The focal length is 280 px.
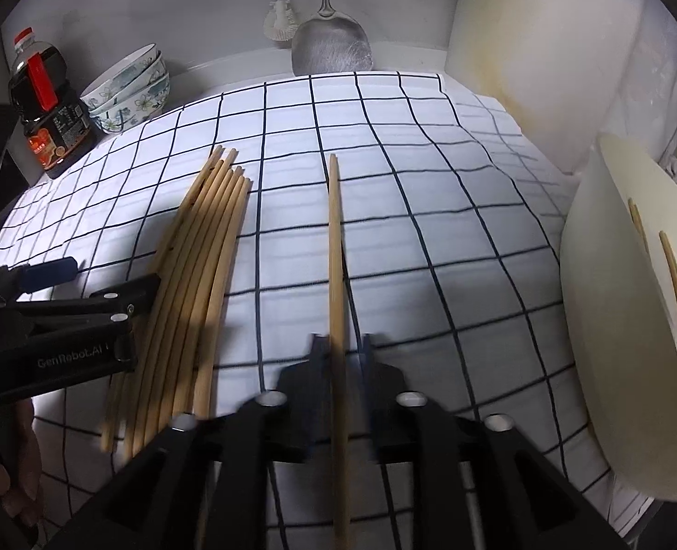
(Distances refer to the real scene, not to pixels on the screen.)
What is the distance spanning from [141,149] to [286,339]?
0.842ft

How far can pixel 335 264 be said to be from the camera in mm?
151

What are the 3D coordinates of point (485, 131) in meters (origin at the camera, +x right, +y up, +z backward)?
(0.151, 0.148, -0.236)

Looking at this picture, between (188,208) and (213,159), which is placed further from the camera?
(213,159)

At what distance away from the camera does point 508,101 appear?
25.0cm

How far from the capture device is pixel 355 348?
0.423 feet

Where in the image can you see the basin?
(616,334)

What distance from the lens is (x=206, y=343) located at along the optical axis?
0.126 m

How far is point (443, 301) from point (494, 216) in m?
0.079

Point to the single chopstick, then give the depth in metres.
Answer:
(336, 266), 0.150 metres

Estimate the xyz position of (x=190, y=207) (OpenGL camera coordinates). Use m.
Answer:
(-0.103, 0.047, -0.174)

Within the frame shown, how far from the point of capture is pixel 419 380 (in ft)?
0.393

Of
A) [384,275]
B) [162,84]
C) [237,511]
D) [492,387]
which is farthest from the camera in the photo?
[162,84]

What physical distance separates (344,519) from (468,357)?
0.094 metres

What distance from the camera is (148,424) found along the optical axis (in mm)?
101

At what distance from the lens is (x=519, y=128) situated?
0.779 feet

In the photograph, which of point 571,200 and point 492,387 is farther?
point 571,200

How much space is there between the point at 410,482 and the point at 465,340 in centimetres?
7.3

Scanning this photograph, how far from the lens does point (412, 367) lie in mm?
123
